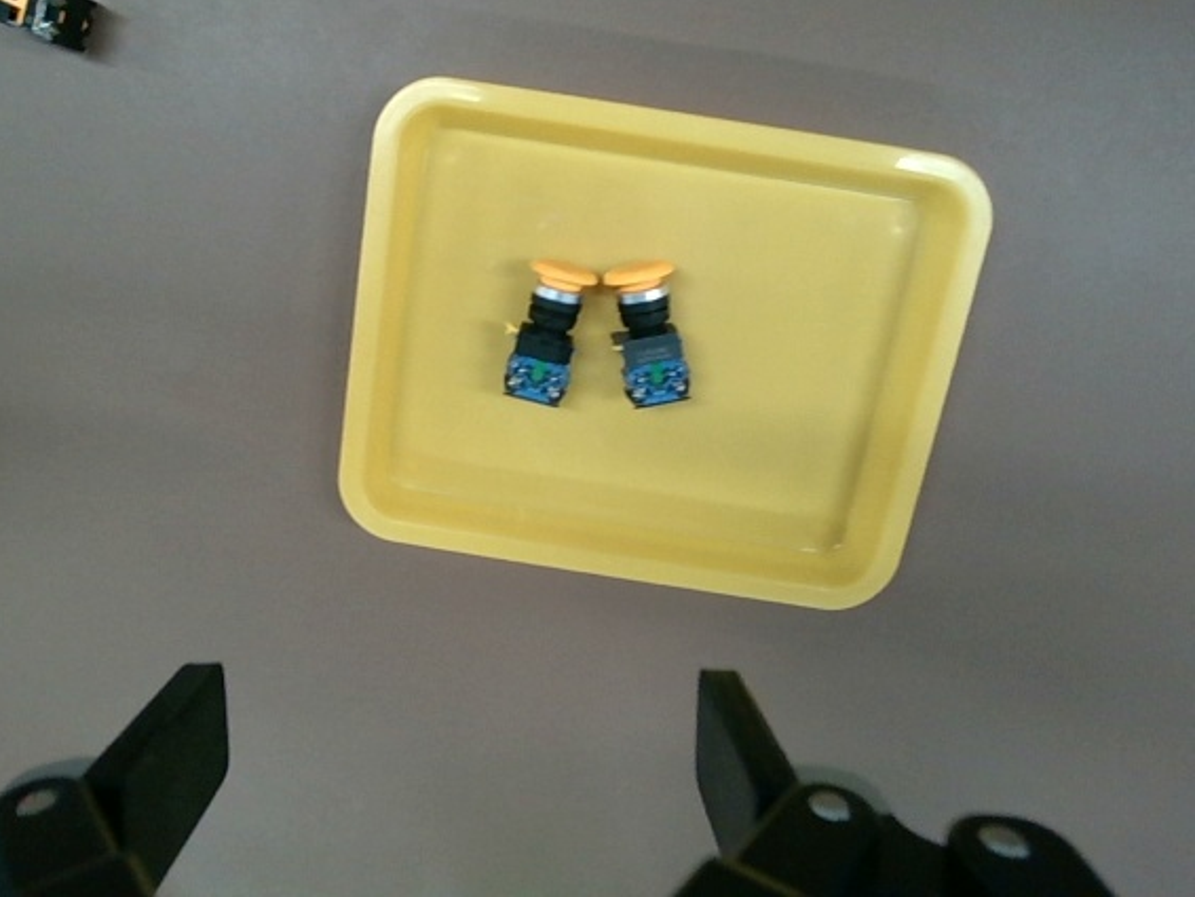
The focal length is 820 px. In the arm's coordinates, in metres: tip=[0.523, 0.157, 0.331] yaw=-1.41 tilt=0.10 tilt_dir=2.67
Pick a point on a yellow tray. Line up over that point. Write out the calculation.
Yellow tray: pixel (826, 254)
Spot straight below the gripper: (533, 390)
Error right in the picture ~ 0.168 m
Error up in the picture ~ 0.075 m
Picture right, in the arm's axes = (cos(yaw), sin(yaw)) = (cos(-1.41), sin(-1.41)) = (0.160, -0.987)
Picture up, in the arm's axes = (-sin(yaw), cos(yaw)) = (0.987, 0.160)
Move = error right * picture right + error up * picture up = 0.168 * (0.160, -0.987) + 0.075 * (0.987, 0.160) = (0.101, -0.154) m
Goal = tip + move = (0.523, 0.157) + (0.101, -0.154) = (0.624, 0.003) m
Length of the move = sqrt(0.101**2 + (-0.154)**2) = 0.184 m
Lined up to begin with (within 0.02 m)? 0.184 >= 0.02, so no
